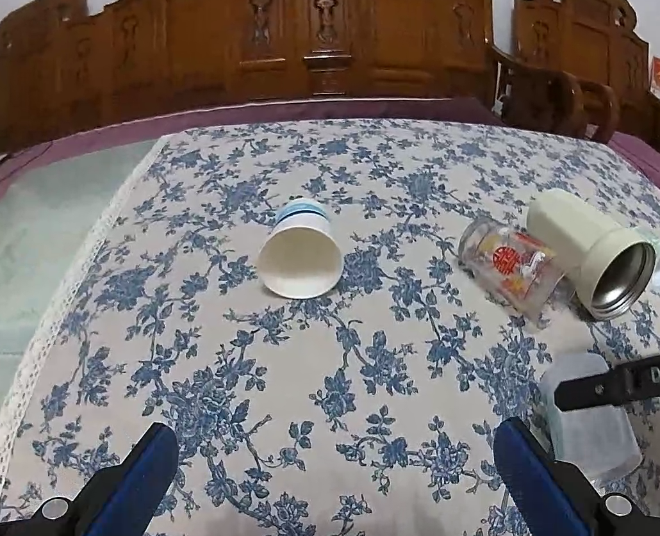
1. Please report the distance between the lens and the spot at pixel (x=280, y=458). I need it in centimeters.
~22.6 centimeters.
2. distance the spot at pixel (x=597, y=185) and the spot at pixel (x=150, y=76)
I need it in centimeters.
~137.9 centimeters.
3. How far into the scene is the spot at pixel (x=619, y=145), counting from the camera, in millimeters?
~1042 millimeters.
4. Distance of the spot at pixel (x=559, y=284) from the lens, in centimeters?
~33.0 centimeters.
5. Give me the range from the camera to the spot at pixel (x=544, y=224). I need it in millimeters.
~359 millimeters.
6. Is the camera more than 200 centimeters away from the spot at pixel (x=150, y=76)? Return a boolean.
False
